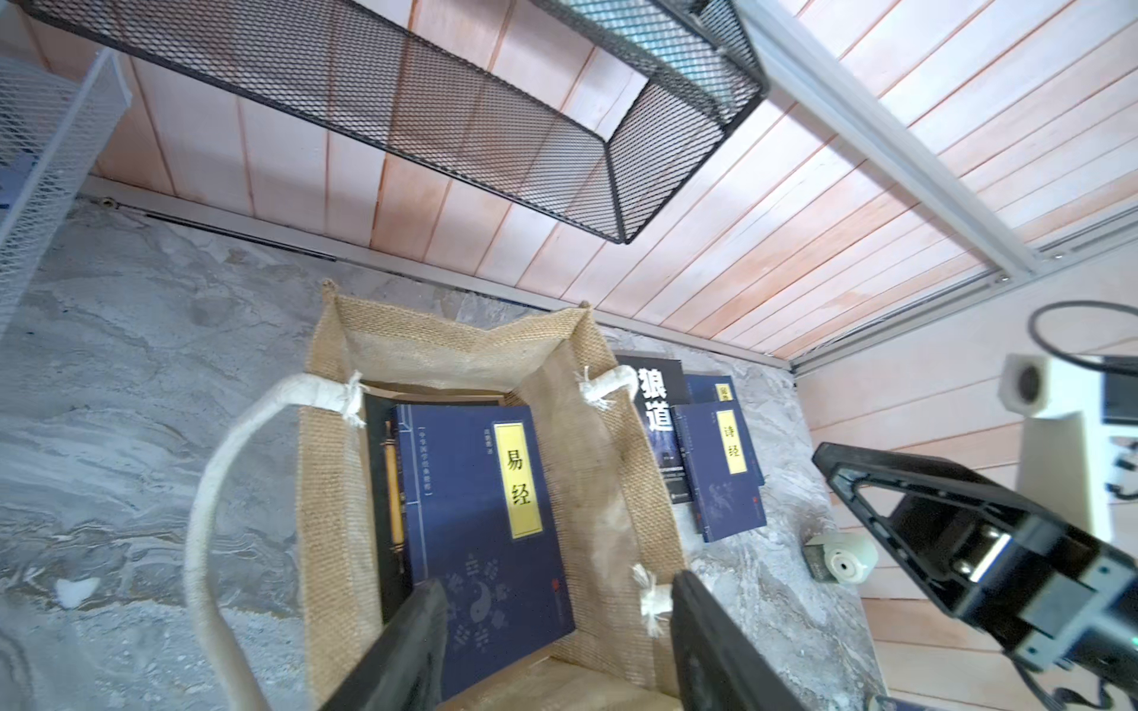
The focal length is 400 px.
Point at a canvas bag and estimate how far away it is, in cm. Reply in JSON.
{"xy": [531, 359], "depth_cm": 30.8}
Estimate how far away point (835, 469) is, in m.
0.233
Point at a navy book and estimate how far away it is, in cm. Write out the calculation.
Position in the image: (480, 512)
Edges: (407, 554), (554, 525)
Size in the image = sqrt((554 - 407)**2 + (554 - 525)**2) = 150 px
True size ~ 12.1 cm
Distance = focal length * true size / size in the image = 400 * 12.1 / 150 = 32.3 cm
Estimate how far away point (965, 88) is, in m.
0.395
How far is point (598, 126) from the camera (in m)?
0.390
